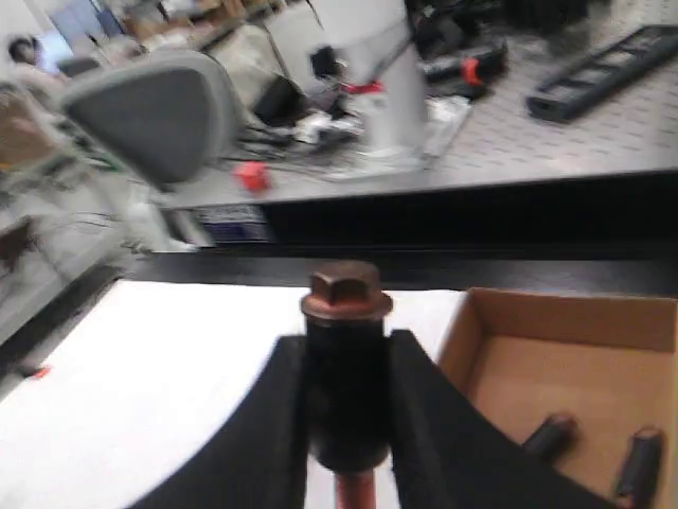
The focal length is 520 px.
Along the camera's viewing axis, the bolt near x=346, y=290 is 10.5 cm out.
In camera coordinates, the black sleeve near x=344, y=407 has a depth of 10.7 cm.
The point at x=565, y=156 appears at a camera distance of 55.8 cm.
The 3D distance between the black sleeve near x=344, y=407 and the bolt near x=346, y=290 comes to 2.4 cm.
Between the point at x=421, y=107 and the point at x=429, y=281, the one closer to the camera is the point at x=429, y=281.
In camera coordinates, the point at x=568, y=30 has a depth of 87.9 cm.
